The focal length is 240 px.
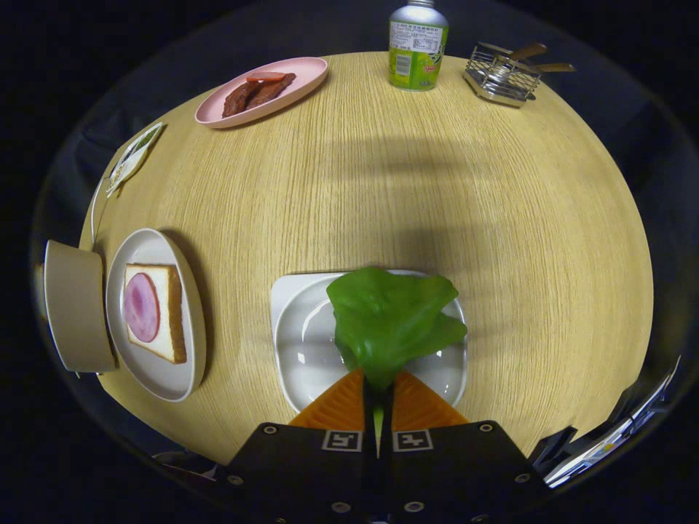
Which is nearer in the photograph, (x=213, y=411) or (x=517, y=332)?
(x=517, y=332)

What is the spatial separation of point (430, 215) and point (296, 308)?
13.6 cm

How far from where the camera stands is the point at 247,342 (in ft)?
0.605

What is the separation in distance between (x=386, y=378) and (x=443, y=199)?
0.162 metres

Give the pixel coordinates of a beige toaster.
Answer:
[76, 306]

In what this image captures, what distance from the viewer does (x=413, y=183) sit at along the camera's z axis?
190mm

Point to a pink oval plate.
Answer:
(303, 76)

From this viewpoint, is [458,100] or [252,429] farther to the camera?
[458,100]

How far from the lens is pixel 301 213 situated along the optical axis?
0.652 feet

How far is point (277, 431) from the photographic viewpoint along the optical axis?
0.063m

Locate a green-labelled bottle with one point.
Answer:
[418,47]

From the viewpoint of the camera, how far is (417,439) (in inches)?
2.25

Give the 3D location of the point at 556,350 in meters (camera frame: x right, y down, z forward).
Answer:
(0.184, 0.091, 0.140)

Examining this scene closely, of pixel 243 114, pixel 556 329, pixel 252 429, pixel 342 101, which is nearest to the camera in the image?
pixel 556 329

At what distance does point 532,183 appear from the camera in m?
0.172

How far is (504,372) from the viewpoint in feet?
0.479

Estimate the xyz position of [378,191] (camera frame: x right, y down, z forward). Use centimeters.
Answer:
(2.3, -6.8, 19.3)

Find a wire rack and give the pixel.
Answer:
(503,72)

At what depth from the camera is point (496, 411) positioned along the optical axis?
0.138m

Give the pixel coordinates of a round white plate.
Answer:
(158, 379)

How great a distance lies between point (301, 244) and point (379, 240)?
0.064m

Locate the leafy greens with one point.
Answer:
(387, 320)

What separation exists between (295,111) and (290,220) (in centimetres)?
17.5
